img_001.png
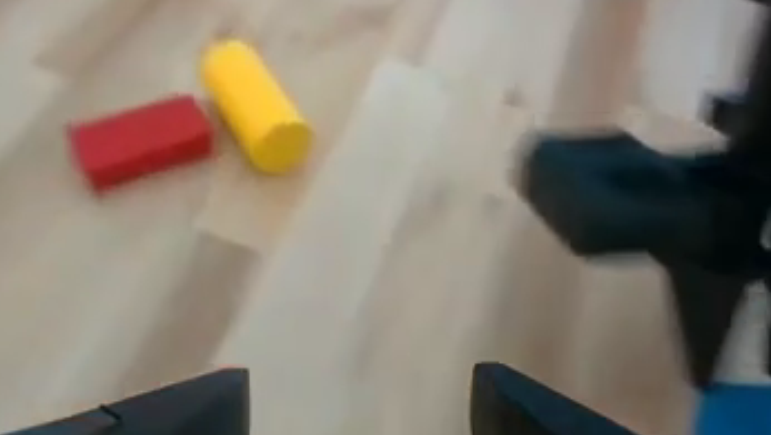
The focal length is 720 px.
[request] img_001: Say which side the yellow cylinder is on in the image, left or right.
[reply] left
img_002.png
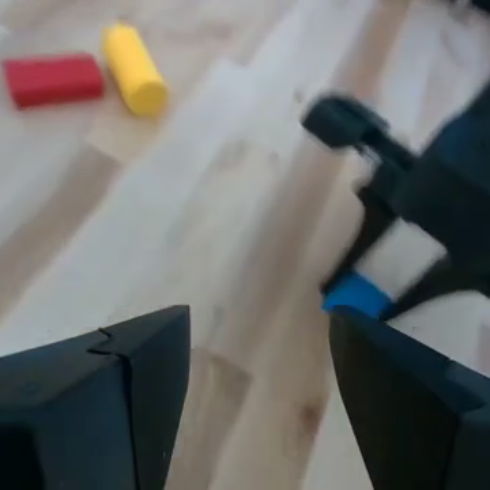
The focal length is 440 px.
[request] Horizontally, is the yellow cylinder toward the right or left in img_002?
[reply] left
